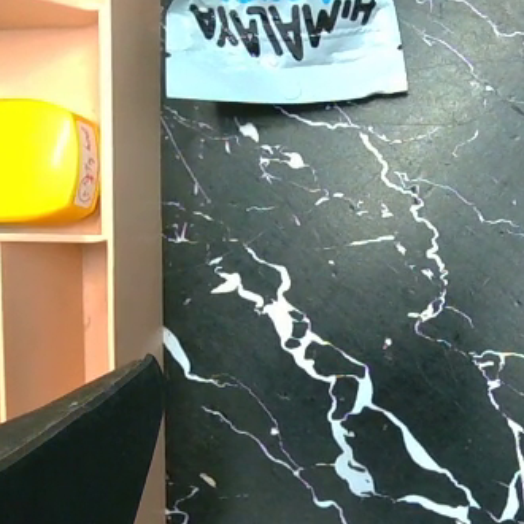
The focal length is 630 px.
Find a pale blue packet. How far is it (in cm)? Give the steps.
Location: (283, 19)
Endpoints: (169, 11), (394, 11)
Size in the image = 394 − 169 = 225 px
Actual size ≈ 8.4 cm
Depth = focal length × actual size ÷ size in the image = 630 × 8.4 ÷ 225 = 23.5 cm
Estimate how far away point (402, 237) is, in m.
0.247
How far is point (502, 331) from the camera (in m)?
0.246
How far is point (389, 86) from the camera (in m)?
0.238
